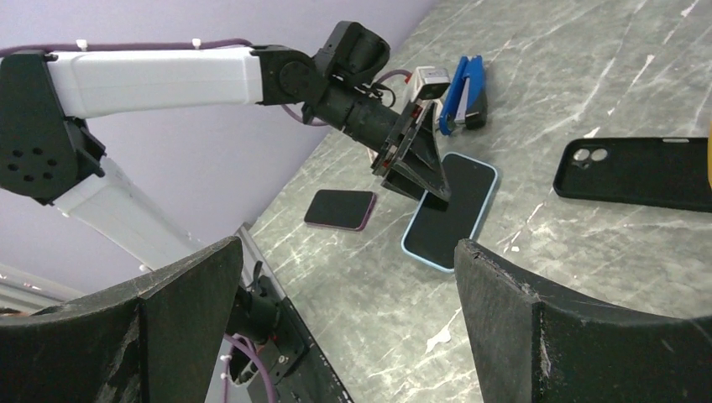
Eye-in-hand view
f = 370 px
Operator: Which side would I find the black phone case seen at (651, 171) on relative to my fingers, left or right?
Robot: right
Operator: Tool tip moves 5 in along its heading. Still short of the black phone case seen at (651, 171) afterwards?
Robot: yes
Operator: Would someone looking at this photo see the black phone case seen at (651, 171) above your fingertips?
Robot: yes
